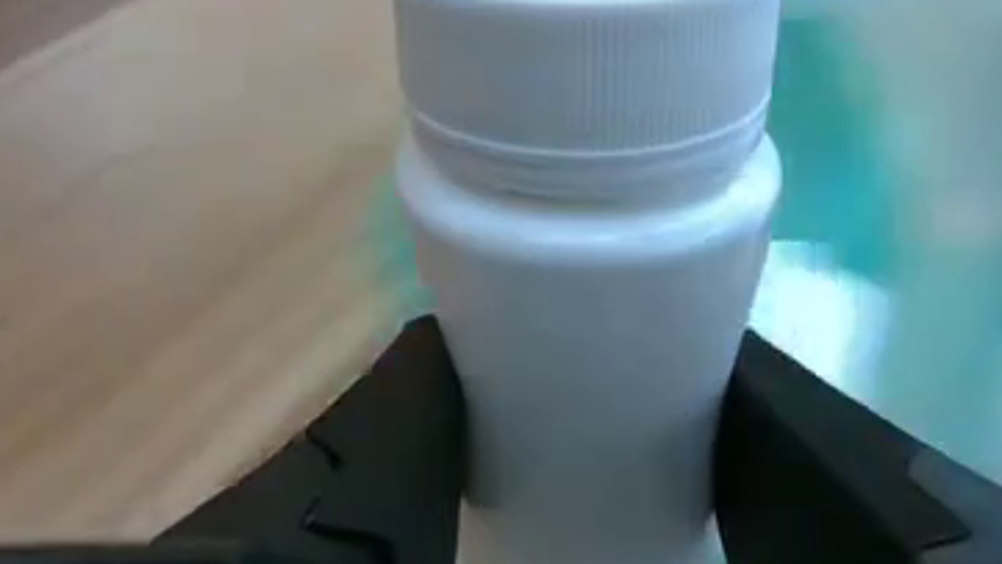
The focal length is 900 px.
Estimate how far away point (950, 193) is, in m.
0.438
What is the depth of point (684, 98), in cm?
7.2
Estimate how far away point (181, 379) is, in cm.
17.9
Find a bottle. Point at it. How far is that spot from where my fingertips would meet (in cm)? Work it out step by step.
Where the fingertips would meet: at (594, 374), depth ≈ 11.0 cm
Bottle: at (589, 170), depth ≈ 7.3 cm
Ahead = object depth - fingertip depth = 7.3 - 11.0 = -3.7 cm
Right of the fingertips ≈ -0.4 cm
Down from the fingertips ≈ -2.3 cm
Total distance = sqrt(ahead^2 + right^2 + down^2) = sqrt((-3.7)^2 + (-0.4)^2 + (-2.3)^2) = 4.4 cm
